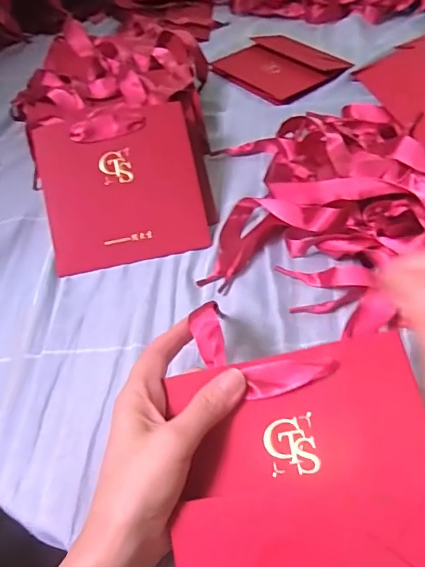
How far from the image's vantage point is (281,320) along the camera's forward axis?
0.35 metres

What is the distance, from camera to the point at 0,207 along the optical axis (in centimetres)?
47.1

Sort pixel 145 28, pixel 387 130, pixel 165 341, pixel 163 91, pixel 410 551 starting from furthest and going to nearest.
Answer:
pixel 145 28
pixel 163 91
pixel 387 130
pixel 165 341
pixel 410 551

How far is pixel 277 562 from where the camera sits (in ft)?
0.68

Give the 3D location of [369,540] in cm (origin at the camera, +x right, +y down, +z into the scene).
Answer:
(7.4, 12.1, 19.7)

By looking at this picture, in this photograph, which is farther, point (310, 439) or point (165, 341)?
point (165, 341)

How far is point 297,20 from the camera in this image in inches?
27.99

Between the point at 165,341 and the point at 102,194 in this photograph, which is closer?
the point at 165,341

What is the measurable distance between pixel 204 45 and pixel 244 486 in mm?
642

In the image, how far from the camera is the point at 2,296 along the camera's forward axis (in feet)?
1.28

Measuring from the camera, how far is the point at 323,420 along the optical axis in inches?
9.16

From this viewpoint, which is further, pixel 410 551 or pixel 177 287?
pixel 177 287

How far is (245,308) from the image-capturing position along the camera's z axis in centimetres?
36.4

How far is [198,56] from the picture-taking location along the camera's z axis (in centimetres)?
55.7

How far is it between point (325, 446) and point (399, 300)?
87mm

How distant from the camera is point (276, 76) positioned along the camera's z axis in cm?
59.5

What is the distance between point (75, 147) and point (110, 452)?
0.29m

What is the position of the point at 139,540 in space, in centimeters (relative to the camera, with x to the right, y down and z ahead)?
(-3.6, 12.6, 20.4)

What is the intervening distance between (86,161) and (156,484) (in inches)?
12.09

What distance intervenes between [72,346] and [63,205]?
13.4 cm

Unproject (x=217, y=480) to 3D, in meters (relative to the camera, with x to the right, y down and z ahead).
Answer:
(0.003, 0.107, 0.228)

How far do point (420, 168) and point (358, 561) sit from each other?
1.001 ft

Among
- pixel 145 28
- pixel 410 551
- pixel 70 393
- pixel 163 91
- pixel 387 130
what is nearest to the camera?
pixel 410 551
